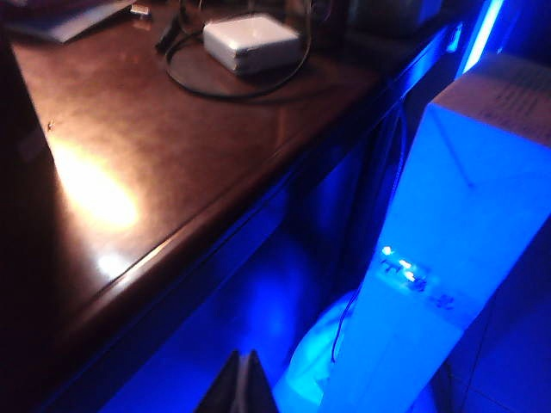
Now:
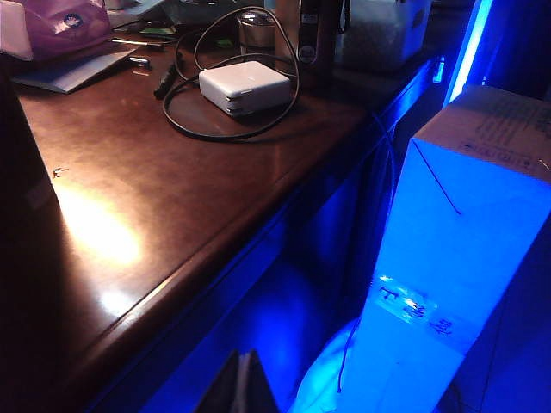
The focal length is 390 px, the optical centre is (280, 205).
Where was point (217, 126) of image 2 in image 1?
[221, 85]
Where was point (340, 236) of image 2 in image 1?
[341, 208]
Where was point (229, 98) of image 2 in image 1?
[234, 55]
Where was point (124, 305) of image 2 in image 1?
[120, 266]
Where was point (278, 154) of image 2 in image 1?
[285, 117]
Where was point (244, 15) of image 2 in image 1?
out of view
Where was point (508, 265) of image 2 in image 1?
[518, 242]
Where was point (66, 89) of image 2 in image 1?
[63, 40]
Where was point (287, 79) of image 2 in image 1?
[296, 38]
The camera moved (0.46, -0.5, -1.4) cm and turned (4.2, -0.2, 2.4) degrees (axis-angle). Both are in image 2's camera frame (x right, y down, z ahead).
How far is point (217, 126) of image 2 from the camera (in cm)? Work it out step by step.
In image 1: (221, 85)
Lens distortion: small
Corrected for the turn = (221, 85) rotated by (-4.2, 0.2, -2.4) degrees = (219, 118)
Disparity in y = 118 - 126 = -8 px, too small to triangulate
Depth by eye ≈ 39.5 cm
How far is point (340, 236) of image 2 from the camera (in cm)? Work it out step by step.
In image 1: (341, 208)
Lens distortion: small
Corrected for the turn = (341, 208) rotated by (-4.2, 0.2, -2.4) degrees = (343, 234)
Disparity in x = 343 - 340 = 3 px, too small to triangulate
Depth by eye ≈ 86.5 cm
